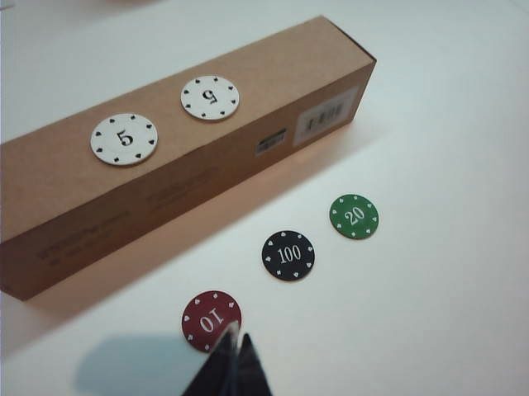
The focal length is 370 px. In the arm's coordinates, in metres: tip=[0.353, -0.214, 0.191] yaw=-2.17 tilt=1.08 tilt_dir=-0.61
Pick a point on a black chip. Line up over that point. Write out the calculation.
Black chip: at (287, 251)
Where the gripper would land: below the image
Offset right in the image ≈ 0.025 m
Offset up in the image ≈ 0.097 m
Image right, in the arm's axes = (cos(yaw), sin(yaw)) = (cos(-2.17), sin(-2.17)) = (-0.564, -0.826)
Image up, in the arm's axes = (-sin(yaw), cos(yaw)) = (0.826, -0.564)
Move = offset right × image right + offset up × image up = 0.025 × (-0.564, -0.826) + 0.097 × (0.826, -0.564) = (0.066, -0.075) m
Goal = tip + move = (0.353, -0.214) + (0.066, -0.075) = (0.419, -0.289) m
Distance to move = √(0.066² + (-0.075)²) = 0.100 m
Lined up to begin with (within 0.02 m)? 0.100 ≥ 0.02, so no
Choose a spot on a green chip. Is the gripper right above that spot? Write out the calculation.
Green chip: at (353, 214)
Where the gripper would land: below the image
Offset right in the image ≈ 0.076 m
Offset up in the image ≈ 0.131 m
Image right, in the arm's axes = (cos(yaw), sin(yaw)) = (cos(-2.17), sin(-2.17)) = (-0.564, -0.826)
Image up, in the arm's axes = (-sin(yaw), cos(yaw)) = (0.826, -0.564)
Move = offset right × image right + offset up × image up = 0.076 × (-0.564, -0.826) + 0.131 × (0.826, -0.564) = (0.065, -0.137) m
Goal = tip + move = (0.353, -0.214) + (0.065, -0.137) = (0.418, -0.351) m
Distance to move = √(0.065² + (-0.137)²) = 0.152 m
Lined up (within 0.02 m)? 0.152 ≥ 0.02, so no
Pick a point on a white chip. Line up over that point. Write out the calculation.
White chip: at (124, 139)
Where the gripper would land: below the image
Offset right in the image ≈ -0.079 m
Offset up in the image ≈ 0.132 m
Image right, in the arm's axes = (cos(yaw), sin(yaw)) = (cos(-2.17), sin(-2.17)) = (-0.564, -0.826)
Image up, in the arm's axes = (-sin(yaw), cos(yaw)) = (0.826, -0.564)
Move = offset right × image right + offset up × image up = -0.079 × (-0.564, -0.826) + 0.132 × (0.826, -0.564) = (0.154, -0.009) m
Goal = tip + move = (0.353, -0.214) + (0.154, -0.009) = (0.507, -0.223) m
Distance to move = √(0.154² + (-0.009)²) = 0.154 m
Lined up to begin with (within 0.02 m)? 0.154 ≥ 0.02, so no
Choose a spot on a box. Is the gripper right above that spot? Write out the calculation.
Box: at (72, 206)
Where the gripper would land: below the image
Offset right in the image ≈ -0.099 m
Offset up in the image ≈ 0.086 m
Image right, in the arm's axes = (cos(yaw), sin(yaw)) = (cos(-2.17), sin(-2.17)) = (-0.564, -0.826)
Image up, in the arm's axes = (-sin(yaw), cos(yaw)) = (0.826, -0.564)
Move = offset right × image right + offset up × image up = -0.099 × (-0.564, -0.826) + 0.086 × (0.826, -0.564) = (0.127, 0.033) m
Goal = tip + move = (0.353, -0.214) + (0.127, 0.033) = (0.480, -0.181) m
Distance to move = √(0.127² + 0.033²) = 0.131 m
Lined up (within 0.02 m)? 0.131 ≥ 0.02, so no
